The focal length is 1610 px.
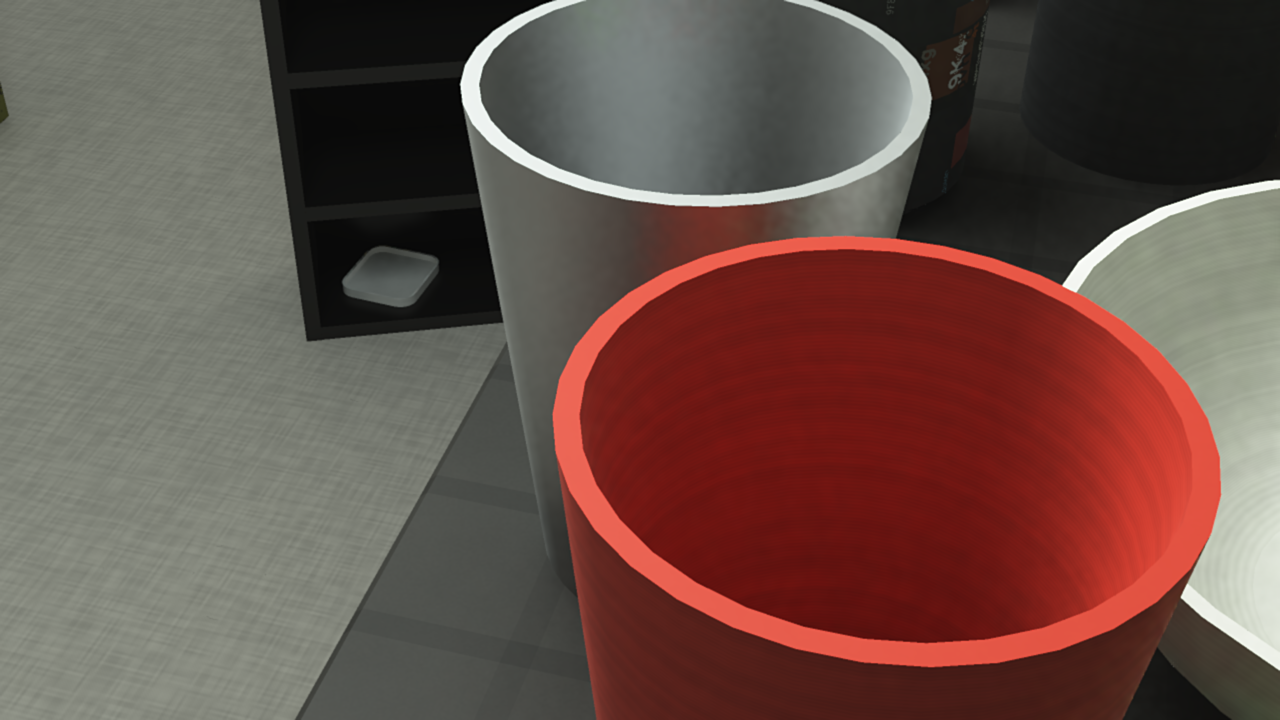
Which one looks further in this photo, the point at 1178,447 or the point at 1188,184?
the point at 1188,184

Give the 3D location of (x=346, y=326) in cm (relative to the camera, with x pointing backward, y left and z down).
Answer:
(-181.8, 33.0, -3.8)

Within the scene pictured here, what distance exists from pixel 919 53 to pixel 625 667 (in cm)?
24.8

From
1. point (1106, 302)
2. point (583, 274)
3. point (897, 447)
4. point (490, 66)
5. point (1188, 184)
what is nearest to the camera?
point (897, 447)

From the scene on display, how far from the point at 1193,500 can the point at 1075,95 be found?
0.948ft

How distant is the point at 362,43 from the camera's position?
5.490ft

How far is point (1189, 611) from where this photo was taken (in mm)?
245

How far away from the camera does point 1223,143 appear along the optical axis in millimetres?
437

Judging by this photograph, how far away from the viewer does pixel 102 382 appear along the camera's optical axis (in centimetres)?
175.6

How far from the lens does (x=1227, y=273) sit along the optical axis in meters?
0.343

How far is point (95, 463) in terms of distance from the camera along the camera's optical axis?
1.651 meters

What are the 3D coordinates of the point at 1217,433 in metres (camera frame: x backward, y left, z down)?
(-0.339, -0.121, 0.015)

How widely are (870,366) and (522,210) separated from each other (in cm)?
6.5

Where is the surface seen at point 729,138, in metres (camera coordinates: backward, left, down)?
(-0.311, -0.017, -0.043)

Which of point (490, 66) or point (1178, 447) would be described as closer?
point (1178, 447)

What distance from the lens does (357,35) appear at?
168.8 centimetres

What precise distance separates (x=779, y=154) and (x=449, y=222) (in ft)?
5.441

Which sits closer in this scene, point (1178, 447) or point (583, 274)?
point (1178, 447)

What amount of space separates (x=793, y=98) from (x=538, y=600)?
10.8cm

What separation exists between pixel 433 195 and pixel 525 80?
4.822ft

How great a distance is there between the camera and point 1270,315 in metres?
0.347

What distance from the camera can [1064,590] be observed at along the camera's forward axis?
0.213 metres

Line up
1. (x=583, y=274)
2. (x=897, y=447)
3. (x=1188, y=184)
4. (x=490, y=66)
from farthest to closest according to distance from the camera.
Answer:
(x=1188, y=184), (x=490, y=66), (x=583, y=274), (x=897, y=447)
